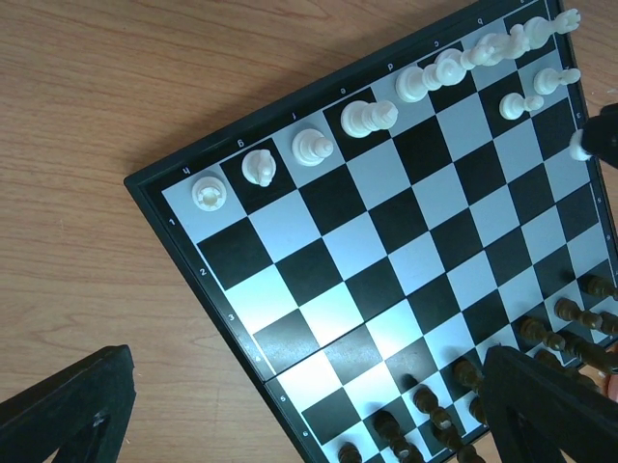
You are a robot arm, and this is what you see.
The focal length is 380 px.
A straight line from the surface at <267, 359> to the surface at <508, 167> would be 19.5 cm long.
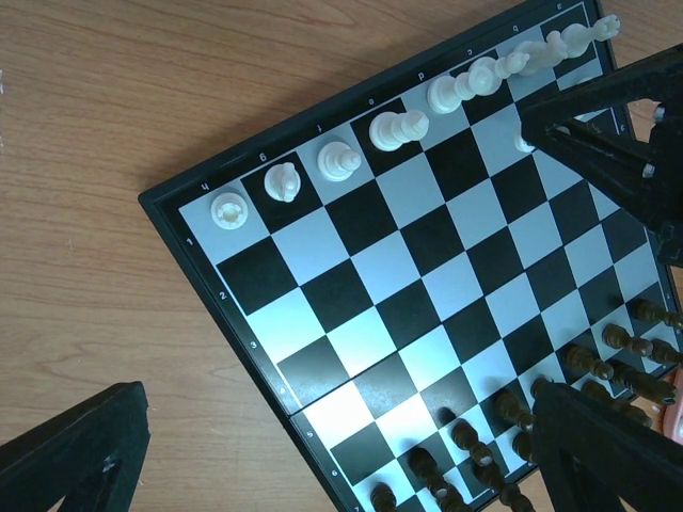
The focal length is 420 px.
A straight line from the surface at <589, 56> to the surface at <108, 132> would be 27.2 cm long.
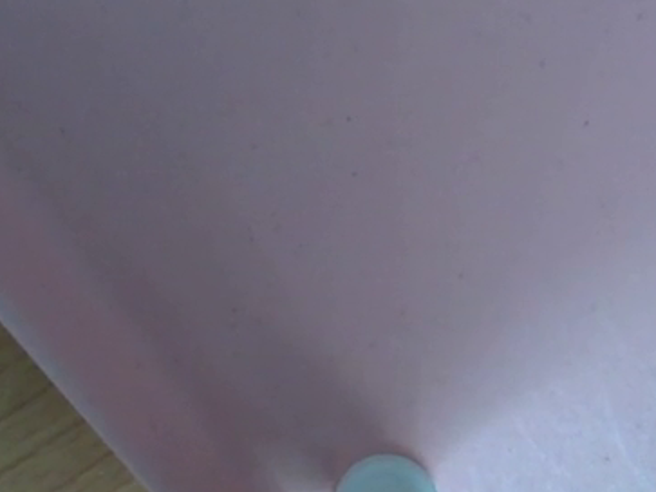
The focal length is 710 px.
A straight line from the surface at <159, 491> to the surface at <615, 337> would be 6.9 cm long.
